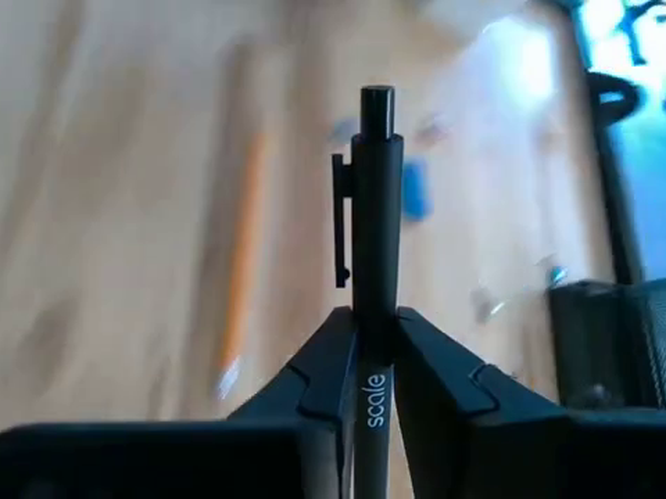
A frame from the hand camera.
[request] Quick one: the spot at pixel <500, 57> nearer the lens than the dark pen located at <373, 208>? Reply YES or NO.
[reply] NO
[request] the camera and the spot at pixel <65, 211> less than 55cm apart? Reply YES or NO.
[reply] YES
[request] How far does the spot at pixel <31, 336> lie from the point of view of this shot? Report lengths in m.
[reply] The camera is 0.218m from the spot at pixel <31, 336>.
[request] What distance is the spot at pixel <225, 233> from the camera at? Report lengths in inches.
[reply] About 11.0in from the camera.
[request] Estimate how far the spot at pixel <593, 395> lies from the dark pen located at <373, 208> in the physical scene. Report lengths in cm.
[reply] Around 34.8cm.
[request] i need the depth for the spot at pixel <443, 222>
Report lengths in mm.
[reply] The spot at pixel <443, 222> sits about 365mm away.
